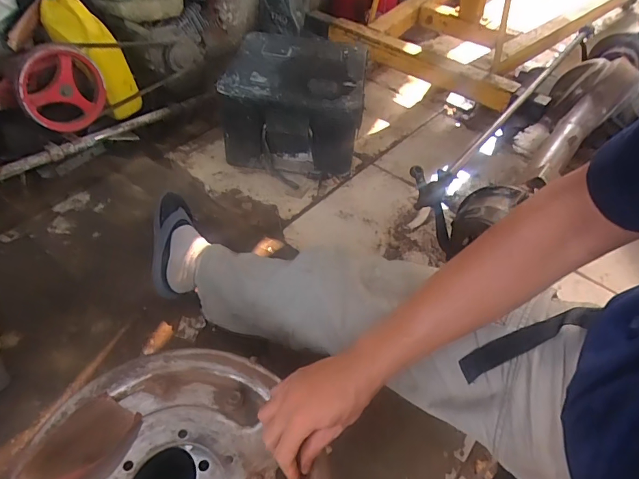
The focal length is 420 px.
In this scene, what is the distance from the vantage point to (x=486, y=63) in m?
1.333

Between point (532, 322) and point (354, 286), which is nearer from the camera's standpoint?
point (532, 322)

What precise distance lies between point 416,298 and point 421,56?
3.872ft

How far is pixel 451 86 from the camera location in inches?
53.19

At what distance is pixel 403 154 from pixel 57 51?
909mm

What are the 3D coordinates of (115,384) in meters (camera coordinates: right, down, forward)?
(-0.222, 0.158, 0.462)

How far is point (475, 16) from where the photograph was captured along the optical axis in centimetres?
155.2

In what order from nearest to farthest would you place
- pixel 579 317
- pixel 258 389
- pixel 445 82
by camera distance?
pixel 579 317 → pixel 258 389 → pixel 445 82

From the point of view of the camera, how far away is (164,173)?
44.53 inches

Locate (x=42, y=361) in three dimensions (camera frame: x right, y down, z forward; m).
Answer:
(-0.499, 0.220, 0.761)

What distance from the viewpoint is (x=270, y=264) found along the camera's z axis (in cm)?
72.8

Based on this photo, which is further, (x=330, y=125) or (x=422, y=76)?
(x=422, y=76)

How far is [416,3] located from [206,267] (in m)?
1.316

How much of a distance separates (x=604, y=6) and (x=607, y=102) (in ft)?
3.020

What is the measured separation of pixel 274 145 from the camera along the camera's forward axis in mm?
1145

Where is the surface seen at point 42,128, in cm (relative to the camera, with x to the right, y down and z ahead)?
(-60.9, -24.5, 93.2)

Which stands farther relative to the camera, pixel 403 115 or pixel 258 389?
pixel 403 115

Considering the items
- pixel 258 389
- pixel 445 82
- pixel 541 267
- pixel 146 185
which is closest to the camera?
pixel 541 267

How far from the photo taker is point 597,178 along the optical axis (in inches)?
12.05

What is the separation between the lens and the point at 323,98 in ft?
3.489

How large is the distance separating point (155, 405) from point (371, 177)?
35.13 inches

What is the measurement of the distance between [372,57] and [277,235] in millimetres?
787

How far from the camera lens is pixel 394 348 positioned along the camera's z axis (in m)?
0.401
